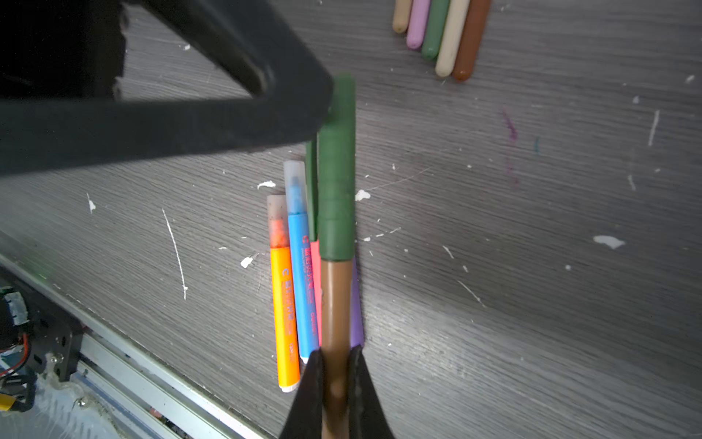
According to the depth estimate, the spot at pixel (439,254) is 15.6 centimetres from the camera.
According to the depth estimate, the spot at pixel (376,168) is 16.6 centimetres from the camera.
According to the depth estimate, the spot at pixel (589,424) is 13.6 centimetres from the camera.
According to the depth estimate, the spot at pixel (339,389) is 7.1 centimetres from the camera.
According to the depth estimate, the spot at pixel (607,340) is 13.2 centimetres from the camera.
